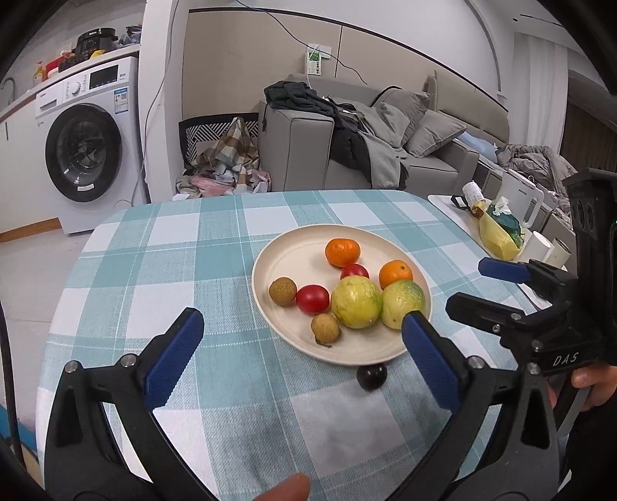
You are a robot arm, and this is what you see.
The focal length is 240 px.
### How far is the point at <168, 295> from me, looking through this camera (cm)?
27 cm

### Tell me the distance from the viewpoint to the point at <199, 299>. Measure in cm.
27 cm

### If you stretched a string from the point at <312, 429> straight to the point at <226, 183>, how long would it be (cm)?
145 cm

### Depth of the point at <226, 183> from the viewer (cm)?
142 cm

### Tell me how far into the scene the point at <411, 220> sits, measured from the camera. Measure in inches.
19 in

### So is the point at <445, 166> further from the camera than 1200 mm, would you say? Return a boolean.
True

